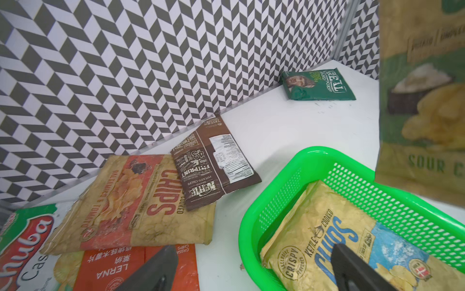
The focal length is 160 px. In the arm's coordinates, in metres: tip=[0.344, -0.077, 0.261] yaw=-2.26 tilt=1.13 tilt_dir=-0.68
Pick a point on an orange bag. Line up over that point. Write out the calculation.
Orange bag: at (126, 267)
Going straight down, the gripper lands at: (248, 271)
Offset right in the picture ~ -0.207 m
Offset up in the picture ~ 0.011 m
Picture right, in the arm's axes = (cos(yaw), sin(yaw)) = (cos(-2.26), sin(-2.26)) = (-0.636, -0.772)
Picture up, in the arm's axes = (-sin(yaw), cos(yaw)) = (0.772, -0.636)
Move = offset right * picture right + offset up * picture up = -0.207 * (-0.636, -0.772) + 0.011 * (0.772, -0.636) = (0.140, 0.153) m
Goal = tip + move = (0.344, -0.077) + (0.140, 0.153) = (0.484, 0.076) m
Distance to move = sqrt(0.140**2 + 0.153**2) = 0.207 m
Lined up already (within 0.02 m)? 0.207 >= 0.02, so no
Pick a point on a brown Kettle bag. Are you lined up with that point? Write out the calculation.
Brown Kettle bag: at (213, 164)
Going straight down, the gripper lands at: (248, 271)
Offset right in the picture ~ -0.077 m
Offset up in the picture ~ 0.199 m
Picture right, in the arm's axes = (cos(yaw), sin(yaw)) = (cos(-2.26), sin(-2.26)) = (-0.636, -0.772)
Picture up, in the arm's axes = (-sin(yaw), cos(yaw)) = (0.772, -0.636)
Move = offset right * picture right + offset up * picture up = -0.077 * (-0.636, -0.772) + 0.199 * (0.772, -0.636) = (0.203, -0.067) m
Goal = tip + move = (0.344, -0.077) + (0.203, -0.067) = (0.547, -0.144) m
Distance to move = sqrt(0.203**2 + (-0.067)**2) = 0.214 m
Lined up (within 0.02 m)? 0.214 >= 0.02, so no
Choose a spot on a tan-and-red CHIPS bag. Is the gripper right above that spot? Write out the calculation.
Tan-and-red CHIPS bag: at (138, 201)
Going straight down, the gripper lands at: (248, 271)
Offset right in the picture ~ -0.219 m
Offset up in the picture ~ 0.112 m
Picture right, in the arm's axes = (cos(yaw), sin(yaw)) = (cos(-2.26), sin(-2.26)) = (-0.636, -0.772)
Picture up, in the arm's axes = (-sin(yaw), cos(yaw)) = (0.772, -0.636)
Move = offset right * picture right + offset up * picture up = -0.219 * (-0.636, -0.772) + 0.112 * (0.772, -0.636) = (0.226, 0.098) m
Goal = tip + move = (0.344, -0.077) + (0.226, 0.098) = (0.570, 0.021) m
Distance to move = sqrt(0.226**2 + 0.098**2) = 0.246 m
Lined up (within 0.02 m)? 0.246 >= 0.02, so no
